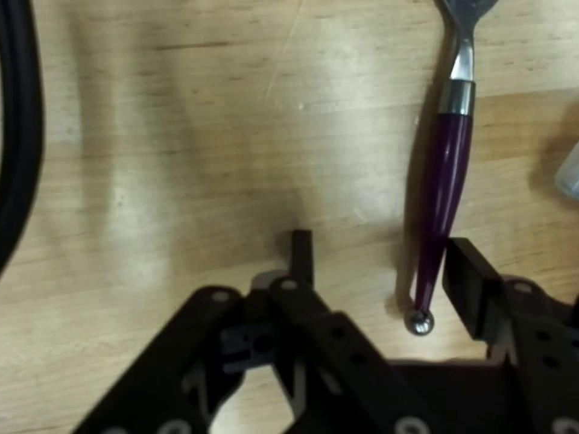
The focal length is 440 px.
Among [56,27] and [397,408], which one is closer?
[397,408]

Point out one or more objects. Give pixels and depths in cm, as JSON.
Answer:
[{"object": "spoon", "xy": [450, 151], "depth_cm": 16.2}]

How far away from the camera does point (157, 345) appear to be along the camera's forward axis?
10.0 cm

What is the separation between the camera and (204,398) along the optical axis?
3.87 inches

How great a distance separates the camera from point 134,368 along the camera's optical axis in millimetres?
93

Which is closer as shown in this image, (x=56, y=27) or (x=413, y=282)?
(x=56, y=27)

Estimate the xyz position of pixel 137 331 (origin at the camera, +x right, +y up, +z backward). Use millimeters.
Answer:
(-54, -41, -160)

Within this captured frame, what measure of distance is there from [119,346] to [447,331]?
129mm

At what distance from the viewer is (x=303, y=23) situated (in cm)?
15.5

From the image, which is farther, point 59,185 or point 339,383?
point 59,185

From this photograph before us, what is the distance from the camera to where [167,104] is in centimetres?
15.2

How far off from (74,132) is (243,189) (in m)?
0.059

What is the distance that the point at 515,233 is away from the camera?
18.2cm

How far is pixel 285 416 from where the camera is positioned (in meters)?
0.174

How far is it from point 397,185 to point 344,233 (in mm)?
28

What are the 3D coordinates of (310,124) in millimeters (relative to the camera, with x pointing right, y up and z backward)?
(8, 34, -160)

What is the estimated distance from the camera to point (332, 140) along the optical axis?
16.2 centimetres

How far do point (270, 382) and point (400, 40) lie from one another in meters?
0.138
